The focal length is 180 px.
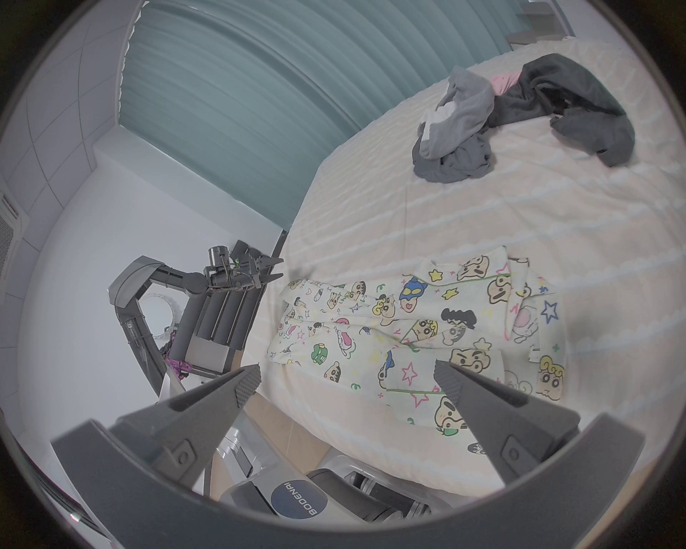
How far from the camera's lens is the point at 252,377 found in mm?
81

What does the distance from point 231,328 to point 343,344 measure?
198.0 cm

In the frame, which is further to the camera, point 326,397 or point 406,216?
point 406,216

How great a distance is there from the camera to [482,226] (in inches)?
9.79

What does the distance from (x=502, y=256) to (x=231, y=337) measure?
2268mm

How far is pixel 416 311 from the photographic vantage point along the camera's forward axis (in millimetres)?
248

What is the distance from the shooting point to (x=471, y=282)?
0.679 feet

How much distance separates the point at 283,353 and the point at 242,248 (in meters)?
2.034

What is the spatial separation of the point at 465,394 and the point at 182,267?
93.54 inches

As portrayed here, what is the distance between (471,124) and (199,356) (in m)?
2.646

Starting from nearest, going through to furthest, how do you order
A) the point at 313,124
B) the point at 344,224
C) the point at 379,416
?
1. the point at 379,416
2. the point at 344,224
3. the point at 313,124

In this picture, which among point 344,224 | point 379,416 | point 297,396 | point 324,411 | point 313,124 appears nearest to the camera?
point 379,416

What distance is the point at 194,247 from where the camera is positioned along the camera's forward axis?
1727mm

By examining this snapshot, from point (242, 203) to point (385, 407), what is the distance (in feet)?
8.439

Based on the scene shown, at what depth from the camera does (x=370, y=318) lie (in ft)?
1.035

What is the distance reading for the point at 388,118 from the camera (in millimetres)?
798

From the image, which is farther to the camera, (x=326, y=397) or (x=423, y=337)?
(x=326, y=397)

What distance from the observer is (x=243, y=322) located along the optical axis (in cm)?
191.8

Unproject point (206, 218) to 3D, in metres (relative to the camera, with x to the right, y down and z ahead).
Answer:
(-1.592, -0.653, 1.816)

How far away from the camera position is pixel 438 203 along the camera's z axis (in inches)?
13.28

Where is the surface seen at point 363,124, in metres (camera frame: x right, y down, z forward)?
(0.164, -1.158, 1.187)

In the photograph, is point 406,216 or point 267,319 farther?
point 267,319

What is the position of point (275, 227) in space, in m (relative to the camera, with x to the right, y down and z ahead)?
(-0.928, -0.644, 2.440)
